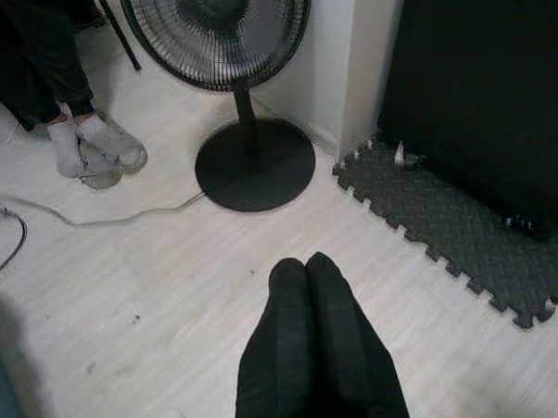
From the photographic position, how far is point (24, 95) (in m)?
0.942

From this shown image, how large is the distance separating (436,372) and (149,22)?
2.662 ft

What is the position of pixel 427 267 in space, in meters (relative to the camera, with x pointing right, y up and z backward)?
(0.331, -0.131, -0.831)

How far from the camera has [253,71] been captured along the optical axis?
699 millimetres

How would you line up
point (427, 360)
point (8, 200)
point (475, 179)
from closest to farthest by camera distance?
point (427, 360), point (475, 179), point (8, 200)

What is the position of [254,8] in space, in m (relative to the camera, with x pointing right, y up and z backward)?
(-0.043, 0.352, -0.664)

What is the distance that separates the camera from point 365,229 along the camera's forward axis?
89.1cm

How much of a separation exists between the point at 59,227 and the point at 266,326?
103.1cm

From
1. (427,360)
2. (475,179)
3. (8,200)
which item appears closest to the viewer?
(427,360)

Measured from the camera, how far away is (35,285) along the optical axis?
0.859 metres

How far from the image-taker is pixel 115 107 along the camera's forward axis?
1.174 metres

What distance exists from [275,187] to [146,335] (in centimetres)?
45.1

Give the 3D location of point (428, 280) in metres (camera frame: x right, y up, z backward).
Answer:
(0.327, -0.157, -0.815)

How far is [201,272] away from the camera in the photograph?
85.6 cm

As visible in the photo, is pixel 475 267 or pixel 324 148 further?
pixel 324 148

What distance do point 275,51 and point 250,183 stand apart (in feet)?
1.168

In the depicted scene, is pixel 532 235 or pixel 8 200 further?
pixel 8 200

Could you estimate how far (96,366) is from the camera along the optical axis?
754mm

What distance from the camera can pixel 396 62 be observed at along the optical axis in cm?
81.6

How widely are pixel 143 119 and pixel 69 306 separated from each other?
0.582 m

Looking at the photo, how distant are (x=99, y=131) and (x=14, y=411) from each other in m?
0.677

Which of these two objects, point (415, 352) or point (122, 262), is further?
point (122, 262)

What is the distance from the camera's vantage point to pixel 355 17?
67.6cm
